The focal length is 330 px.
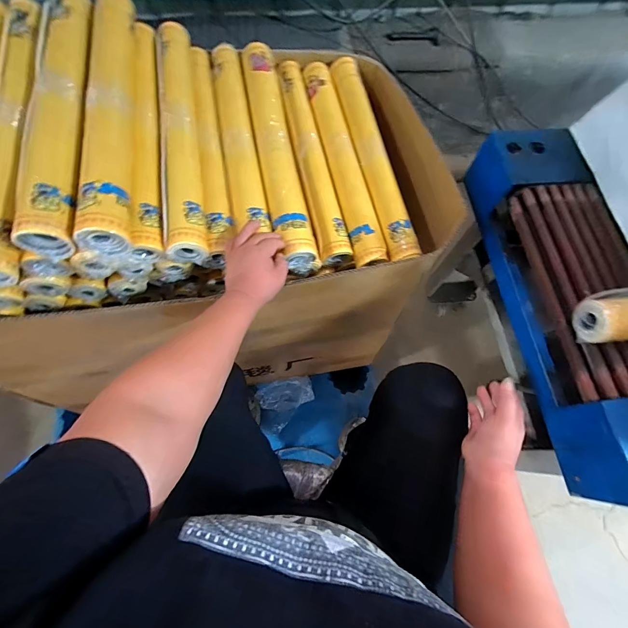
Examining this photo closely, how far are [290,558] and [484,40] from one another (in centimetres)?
173.9

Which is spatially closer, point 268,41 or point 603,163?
point 603,163

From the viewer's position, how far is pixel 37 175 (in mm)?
458

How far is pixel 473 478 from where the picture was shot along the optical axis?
1.377 ft

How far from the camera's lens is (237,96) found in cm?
67.4

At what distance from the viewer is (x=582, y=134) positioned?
0.590 metres

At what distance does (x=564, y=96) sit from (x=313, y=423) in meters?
1.603

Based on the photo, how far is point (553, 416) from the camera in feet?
1.789

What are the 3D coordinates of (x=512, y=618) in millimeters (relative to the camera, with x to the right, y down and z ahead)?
(188, 289, 315)

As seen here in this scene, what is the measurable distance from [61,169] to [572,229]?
2.718 ft

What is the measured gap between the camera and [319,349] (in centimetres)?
87.5

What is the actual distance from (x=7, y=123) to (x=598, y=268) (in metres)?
0.954

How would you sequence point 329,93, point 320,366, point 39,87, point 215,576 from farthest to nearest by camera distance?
1. point 320,366
2. point 329,93
3. point 39,87
4. point 215,576

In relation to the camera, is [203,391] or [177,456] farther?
[203,391]

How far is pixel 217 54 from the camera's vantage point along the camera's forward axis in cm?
70.6

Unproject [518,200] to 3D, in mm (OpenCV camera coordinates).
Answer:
(384, -212, 622)

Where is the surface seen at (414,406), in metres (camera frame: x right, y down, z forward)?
(0.165, 0.153, 0.549)

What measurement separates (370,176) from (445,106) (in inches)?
38.53

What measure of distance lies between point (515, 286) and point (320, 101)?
55.7cm

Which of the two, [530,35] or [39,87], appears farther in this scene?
[530,35]

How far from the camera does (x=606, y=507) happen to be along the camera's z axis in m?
1.053

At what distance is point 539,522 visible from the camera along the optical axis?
108.7 cm

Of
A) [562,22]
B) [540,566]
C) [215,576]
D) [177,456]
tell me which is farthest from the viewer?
[562,22]
